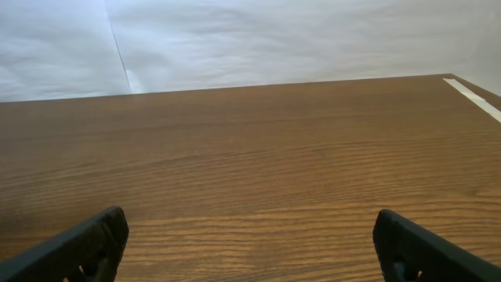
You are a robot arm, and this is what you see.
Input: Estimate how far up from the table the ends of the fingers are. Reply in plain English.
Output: The tips are 0.162m up.
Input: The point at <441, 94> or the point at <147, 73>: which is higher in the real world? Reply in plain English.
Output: It's the point at <147, 73>.
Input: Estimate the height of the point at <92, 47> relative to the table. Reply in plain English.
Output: Its height is 0.112m.
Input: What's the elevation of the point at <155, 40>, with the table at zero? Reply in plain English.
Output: It's 0.120m up.
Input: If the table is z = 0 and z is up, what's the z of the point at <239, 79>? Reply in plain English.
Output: It's 0.019m up.
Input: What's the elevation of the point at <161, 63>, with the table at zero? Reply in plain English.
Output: It's 0.069m up.
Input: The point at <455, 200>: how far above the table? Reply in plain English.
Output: It's 0.000m up.
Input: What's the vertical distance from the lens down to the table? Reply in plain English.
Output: The camera is at 0.244m.
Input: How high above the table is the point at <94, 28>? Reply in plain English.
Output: It's 0.150m up.
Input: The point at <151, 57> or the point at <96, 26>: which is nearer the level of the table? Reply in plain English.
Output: It's the point at <151, 57>.
